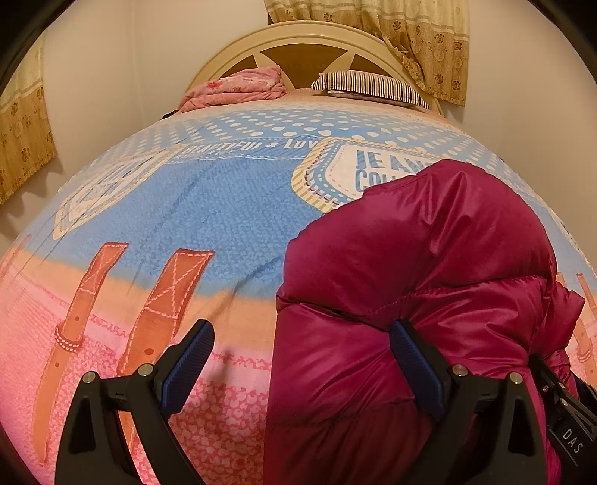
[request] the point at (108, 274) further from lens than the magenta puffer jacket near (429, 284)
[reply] Yes
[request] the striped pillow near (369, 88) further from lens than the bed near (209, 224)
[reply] Yes
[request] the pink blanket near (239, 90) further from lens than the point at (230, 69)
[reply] No
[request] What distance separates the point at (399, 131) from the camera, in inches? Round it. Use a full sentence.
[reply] Measured from the camera, the point at (399, 131) is 18 in away.
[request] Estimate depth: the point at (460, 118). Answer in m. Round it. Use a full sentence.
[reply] The z-distance from the camera to the point at (460, 118) is 1.12 m.
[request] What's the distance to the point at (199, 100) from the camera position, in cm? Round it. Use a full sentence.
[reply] In this image, the depth of the point at (199, 100) is roughly 89 cm.
